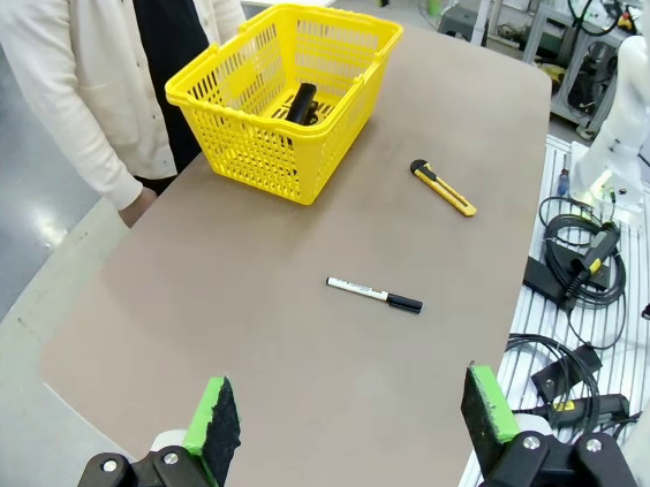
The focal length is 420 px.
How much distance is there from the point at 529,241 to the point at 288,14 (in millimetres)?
601

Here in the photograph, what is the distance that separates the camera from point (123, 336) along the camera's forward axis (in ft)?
1.730

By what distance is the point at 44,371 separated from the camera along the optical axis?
48.9cm

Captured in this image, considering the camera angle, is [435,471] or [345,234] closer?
[435,471]

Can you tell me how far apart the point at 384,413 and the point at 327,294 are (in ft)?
0.596

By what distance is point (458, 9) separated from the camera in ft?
8.147

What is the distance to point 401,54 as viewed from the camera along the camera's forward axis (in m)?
0.954

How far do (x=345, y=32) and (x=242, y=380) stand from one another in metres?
0.616

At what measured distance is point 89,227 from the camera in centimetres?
177.1

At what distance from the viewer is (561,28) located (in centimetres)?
262.0

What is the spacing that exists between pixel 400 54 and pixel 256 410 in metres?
0.868

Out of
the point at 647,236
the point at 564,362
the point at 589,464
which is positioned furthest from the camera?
the point at 647,236

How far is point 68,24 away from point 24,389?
58.95 inches

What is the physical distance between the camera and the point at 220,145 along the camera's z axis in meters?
0.610

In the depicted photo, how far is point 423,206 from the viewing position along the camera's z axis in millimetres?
669

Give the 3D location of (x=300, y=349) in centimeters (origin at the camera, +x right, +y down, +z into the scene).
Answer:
(-3.2, 13.7, 52.7)

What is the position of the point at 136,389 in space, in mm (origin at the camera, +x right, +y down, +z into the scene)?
(-248, 190, 486)

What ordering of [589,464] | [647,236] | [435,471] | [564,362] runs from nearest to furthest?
1. [589,464]
2. [435,471]
3. [564,362]
4. [647,236]

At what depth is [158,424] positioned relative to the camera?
0.461 metres

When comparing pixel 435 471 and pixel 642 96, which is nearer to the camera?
pixel 435 471

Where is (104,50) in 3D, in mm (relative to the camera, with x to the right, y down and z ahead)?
(-356, -313, 557)

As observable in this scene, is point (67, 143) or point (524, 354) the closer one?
point (67, 143)

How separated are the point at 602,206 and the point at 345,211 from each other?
666mm
